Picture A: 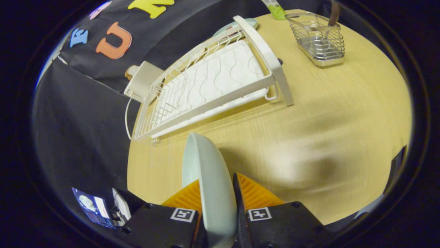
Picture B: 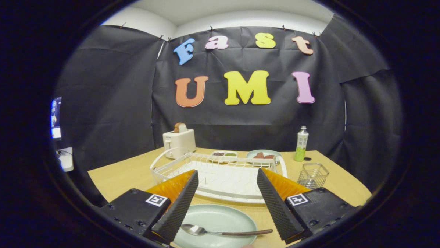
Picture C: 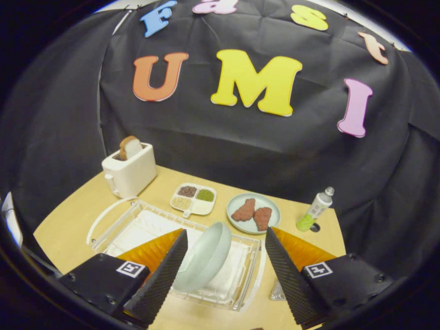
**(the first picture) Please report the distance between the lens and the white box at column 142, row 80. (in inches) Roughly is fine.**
18 inches.

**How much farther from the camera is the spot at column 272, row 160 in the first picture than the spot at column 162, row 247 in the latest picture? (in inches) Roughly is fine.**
3 inches.

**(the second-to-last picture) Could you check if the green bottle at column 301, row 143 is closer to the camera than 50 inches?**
Yes.

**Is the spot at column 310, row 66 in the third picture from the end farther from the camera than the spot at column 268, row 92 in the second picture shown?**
No.

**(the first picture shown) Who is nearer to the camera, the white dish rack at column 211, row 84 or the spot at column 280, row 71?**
The spot at column 280, row 71.

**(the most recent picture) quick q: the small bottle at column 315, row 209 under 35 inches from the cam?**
Yes.

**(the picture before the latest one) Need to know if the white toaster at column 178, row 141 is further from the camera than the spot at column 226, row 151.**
No.

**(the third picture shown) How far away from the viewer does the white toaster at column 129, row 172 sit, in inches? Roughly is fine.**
19 inches.

